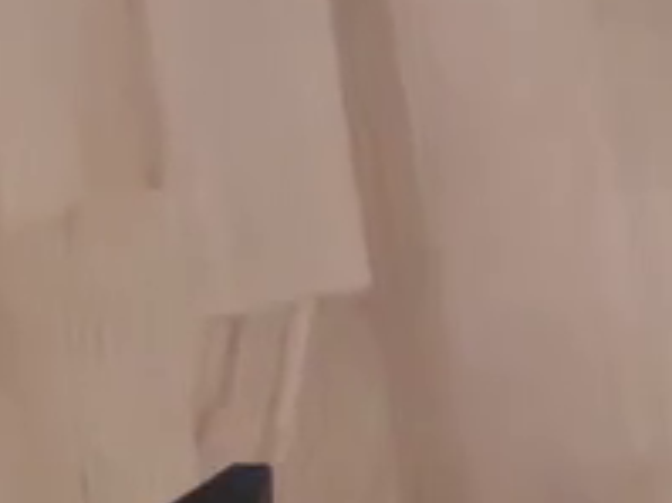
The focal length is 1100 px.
The estimated distance from the surface at <79, 369> to the surface at <106, 443> is nineteen millimetres.
The camera is separated from the surface at <143, 197> by two hundred sixty-nine millimetres.
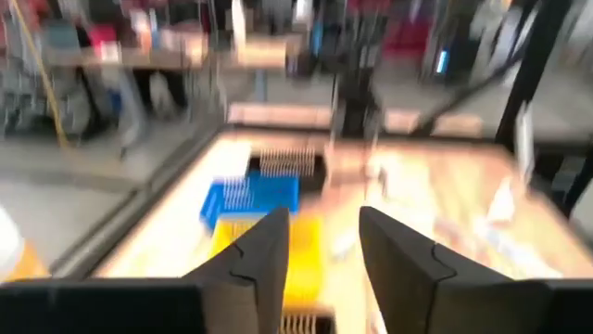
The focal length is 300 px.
The estimated distance from the surface at <347, 179> to the surface at <141, 20> is two thousand eighty-two millimetres.
The camera is separated from the surface at <371, 138> by seven hundred seventy-nine millimetres.
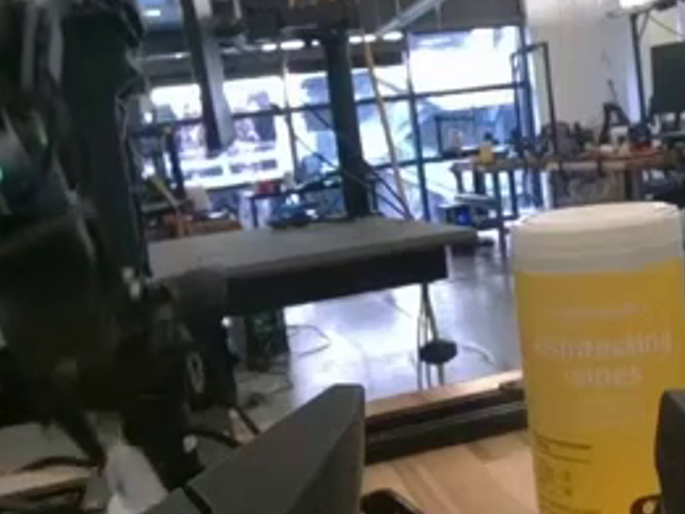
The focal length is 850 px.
The estimated distance from the surface at <568, 82> to the surface at <389, 14> is one thousand one hundred sixty-four millimetres.
The camera is separated from the surface at <423, 85> by five thousand one hundred ten millimetres.
